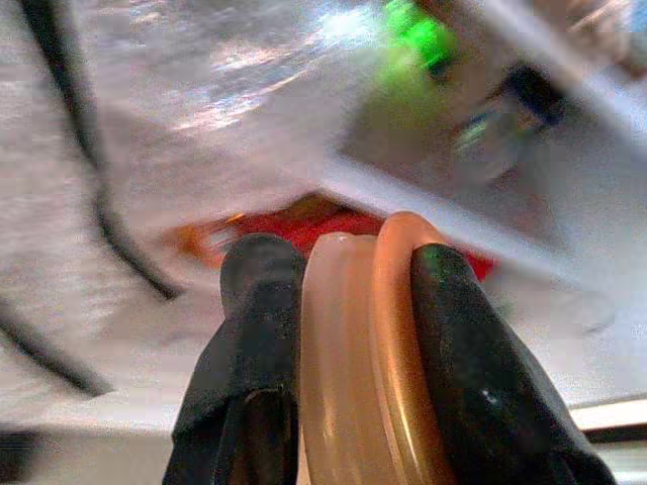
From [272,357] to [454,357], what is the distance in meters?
0.027

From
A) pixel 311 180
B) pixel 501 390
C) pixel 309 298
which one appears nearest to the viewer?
pixel 501 390

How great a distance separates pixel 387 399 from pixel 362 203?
7.50 inches

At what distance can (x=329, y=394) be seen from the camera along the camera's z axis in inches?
2.68

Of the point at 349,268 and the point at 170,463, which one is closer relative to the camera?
the point at 170,463

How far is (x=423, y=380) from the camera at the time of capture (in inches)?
2.55

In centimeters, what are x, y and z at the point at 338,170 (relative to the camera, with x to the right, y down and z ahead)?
(0.6, -3.9, 23.0)

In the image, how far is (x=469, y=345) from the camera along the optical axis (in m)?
0.060

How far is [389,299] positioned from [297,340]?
0.060 ft

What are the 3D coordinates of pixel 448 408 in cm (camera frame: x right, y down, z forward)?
(1.7, 2.4, 5.8)

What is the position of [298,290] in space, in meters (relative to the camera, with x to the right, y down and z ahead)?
(-0.005, 0.010, 0.078)

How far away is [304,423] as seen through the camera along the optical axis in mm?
69

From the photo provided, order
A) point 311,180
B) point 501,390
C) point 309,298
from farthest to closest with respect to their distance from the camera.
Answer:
1. point 311,180
2. point 309,298
3. point 501,390

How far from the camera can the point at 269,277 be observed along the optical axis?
0.082 metres

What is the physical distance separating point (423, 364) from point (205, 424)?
0.034 m

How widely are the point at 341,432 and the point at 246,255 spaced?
0.166 feet

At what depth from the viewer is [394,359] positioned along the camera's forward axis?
0.214 feet

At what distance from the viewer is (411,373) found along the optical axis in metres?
0.065

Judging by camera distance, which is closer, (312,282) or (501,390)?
(501,390)

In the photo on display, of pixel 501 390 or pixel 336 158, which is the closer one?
pixel 501 390

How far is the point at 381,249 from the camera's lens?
3.39 inches

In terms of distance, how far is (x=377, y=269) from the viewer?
80mm
